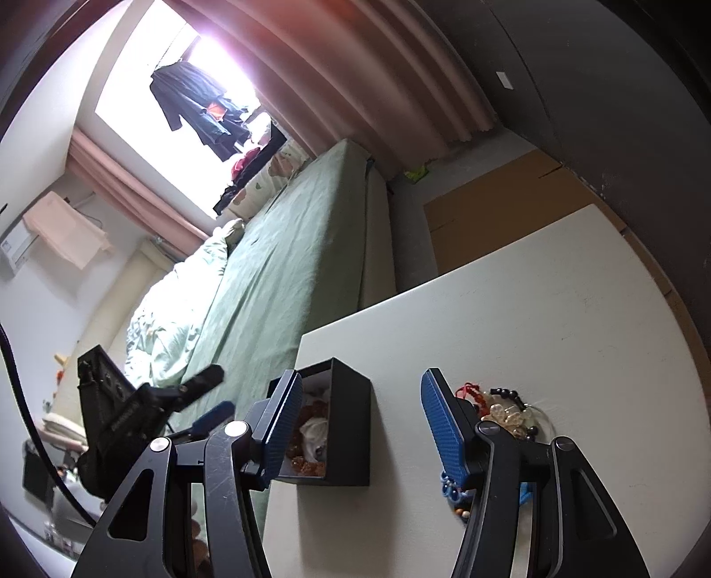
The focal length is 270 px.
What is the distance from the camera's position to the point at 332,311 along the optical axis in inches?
21.16

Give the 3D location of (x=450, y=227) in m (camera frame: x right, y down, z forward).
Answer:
(0.368, -0.316, 1.016)

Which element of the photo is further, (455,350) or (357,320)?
(357,320)

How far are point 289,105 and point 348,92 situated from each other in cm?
34.5

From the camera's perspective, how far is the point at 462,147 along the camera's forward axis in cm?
131.5

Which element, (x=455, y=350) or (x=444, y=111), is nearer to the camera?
(x=455, y=350)

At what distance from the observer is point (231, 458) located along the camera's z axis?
0.06 m

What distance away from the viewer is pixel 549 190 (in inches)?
29.38

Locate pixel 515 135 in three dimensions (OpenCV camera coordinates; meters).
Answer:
(0.828, -0.905, 1.057)

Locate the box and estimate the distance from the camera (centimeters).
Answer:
(350, 422), 22.4 centimeters

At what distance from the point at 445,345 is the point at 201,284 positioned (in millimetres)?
1342

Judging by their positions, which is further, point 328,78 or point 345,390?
point 328,78

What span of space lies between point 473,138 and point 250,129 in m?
1.83

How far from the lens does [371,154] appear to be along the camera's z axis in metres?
1.38

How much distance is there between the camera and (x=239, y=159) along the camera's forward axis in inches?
73.95

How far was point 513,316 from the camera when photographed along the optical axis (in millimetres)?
209

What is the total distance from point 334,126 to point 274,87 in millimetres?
421

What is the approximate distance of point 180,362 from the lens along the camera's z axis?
849 millimetres
